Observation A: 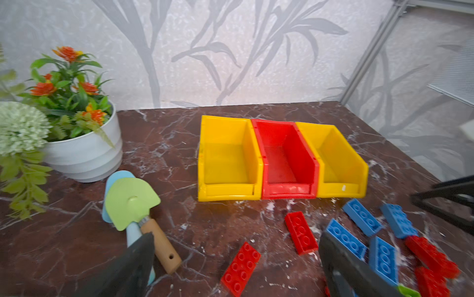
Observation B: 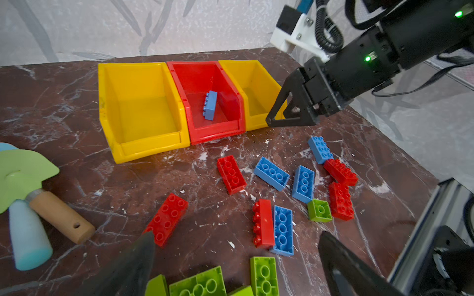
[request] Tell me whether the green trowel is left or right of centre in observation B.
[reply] Left
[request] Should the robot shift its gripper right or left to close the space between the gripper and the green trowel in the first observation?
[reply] Left
